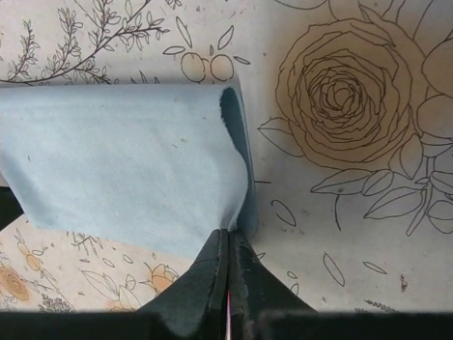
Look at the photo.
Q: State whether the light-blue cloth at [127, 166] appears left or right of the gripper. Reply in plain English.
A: The lateral correction needed for the light-blue cloth is to the left.
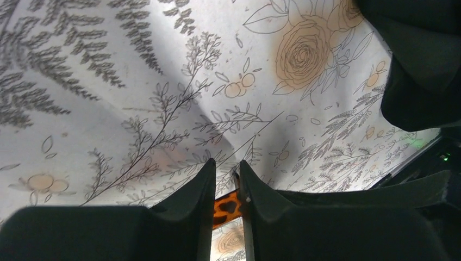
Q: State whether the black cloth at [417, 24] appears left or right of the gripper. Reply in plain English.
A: The lateral correction needed for the black cloth is to the right.
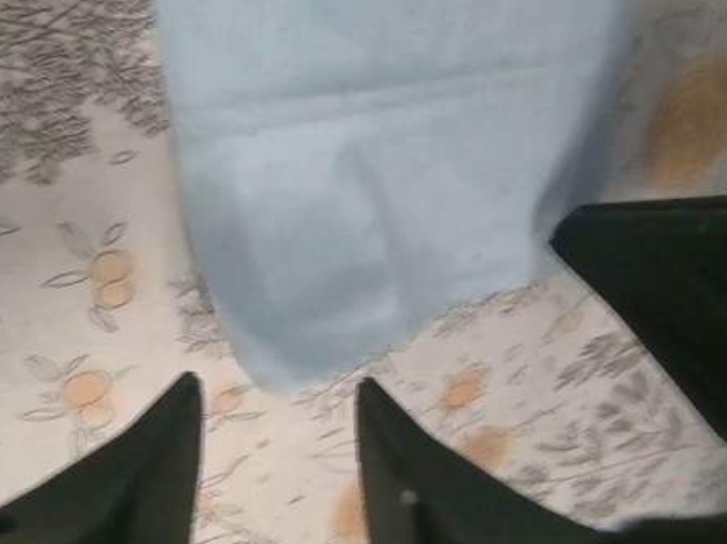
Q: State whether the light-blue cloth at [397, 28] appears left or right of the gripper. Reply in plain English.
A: The lateral correction needed for the light-blue cloth is to the right.
